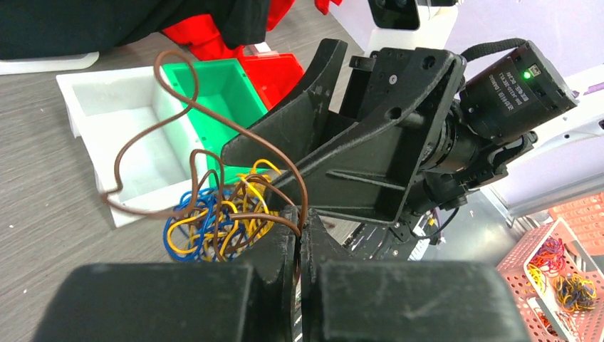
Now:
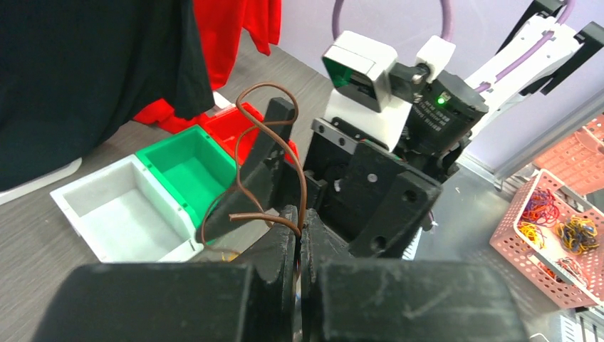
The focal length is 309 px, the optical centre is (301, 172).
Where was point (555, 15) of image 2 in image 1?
out of view
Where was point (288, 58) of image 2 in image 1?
[338, 28]
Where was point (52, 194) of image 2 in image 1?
[59, 80]
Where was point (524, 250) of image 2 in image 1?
[526, 292]
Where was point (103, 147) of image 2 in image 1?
[125, 52]
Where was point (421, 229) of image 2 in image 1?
[428, 241]
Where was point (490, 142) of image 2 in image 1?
[516, 176]
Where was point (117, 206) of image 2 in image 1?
[125, 118]
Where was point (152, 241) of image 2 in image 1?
[154, 169]
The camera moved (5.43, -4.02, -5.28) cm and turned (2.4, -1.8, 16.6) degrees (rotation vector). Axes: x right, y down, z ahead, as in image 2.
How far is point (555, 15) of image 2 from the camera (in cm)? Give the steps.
Same point in image 1: out of view, so can't triangulate
Depth by eye: about 35.0 cm
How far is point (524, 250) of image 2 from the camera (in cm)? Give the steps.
Same point in image 1: (526, 292)
Lens distortion: small
With the camera's turn undone = (526, 292) rotated by (-2.4, 1.8, -16.6) degrees = (572, 236)
Disparity in x = 572 - 524 = 48 px
Pixels from centre = 572 - 301 = 271 px
Depth = (focal length * move right - pixels from centre * move ahead) / disparity = (309 * 5.43 - 271 * (-5.28)) / 48 = (1677.87 - (-1430.88)) / 48 = 3108.75 / 48 = 64.8 cm
